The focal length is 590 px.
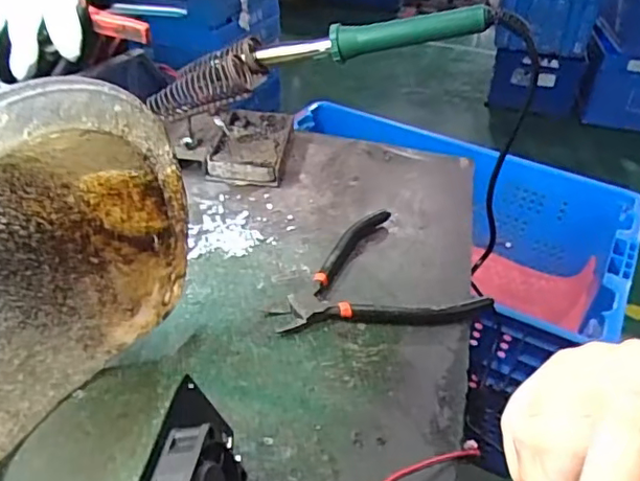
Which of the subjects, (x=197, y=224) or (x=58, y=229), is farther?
(x=197, y=224)

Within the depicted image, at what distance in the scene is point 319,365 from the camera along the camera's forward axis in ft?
1.200

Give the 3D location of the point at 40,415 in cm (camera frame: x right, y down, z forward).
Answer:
(-15.1, 9.5, 32.0)

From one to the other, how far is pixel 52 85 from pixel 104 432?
0.619 feet

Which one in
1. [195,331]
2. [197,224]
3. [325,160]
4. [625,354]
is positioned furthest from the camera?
[325,160]

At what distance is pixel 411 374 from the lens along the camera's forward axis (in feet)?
1.196

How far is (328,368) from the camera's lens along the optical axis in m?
0.365

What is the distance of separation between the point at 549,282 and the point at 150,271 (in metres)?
0.876

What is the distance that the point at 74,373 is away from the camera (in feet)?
1.113

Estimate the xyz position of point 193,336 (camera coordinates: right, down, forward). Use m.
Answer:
(-0.080, 0.061, 0.378)

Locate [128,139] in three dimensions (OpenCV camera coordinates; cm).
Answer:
(-8.9, -4.7, 27.4)

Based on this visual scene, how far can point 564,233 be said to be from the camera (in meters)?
1.051

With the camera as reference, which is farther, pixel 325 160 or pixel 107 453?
pixel 325 160

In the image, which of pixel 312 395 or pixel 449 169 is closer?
pixel 312 395

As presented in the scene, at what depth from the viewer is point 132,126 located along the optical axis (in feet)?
0.890

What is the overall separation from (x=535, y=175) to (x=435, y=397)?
780 millimetres

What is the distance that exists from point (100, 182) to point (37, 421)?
134 mm

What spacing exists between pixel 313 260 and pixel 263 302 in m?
0.063

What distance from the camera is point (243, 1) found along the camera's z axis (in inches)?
63.73

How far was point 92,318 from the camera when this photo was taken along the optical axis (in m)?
0.346

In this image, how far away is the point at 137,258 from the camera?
34.2 centimetres

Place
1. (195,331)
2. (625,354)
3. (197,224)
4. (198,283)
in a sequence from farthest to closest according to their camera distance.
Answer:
(197,224), (198,283), (195,331), (625,354)

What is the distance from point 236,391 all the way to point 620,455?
216 mm
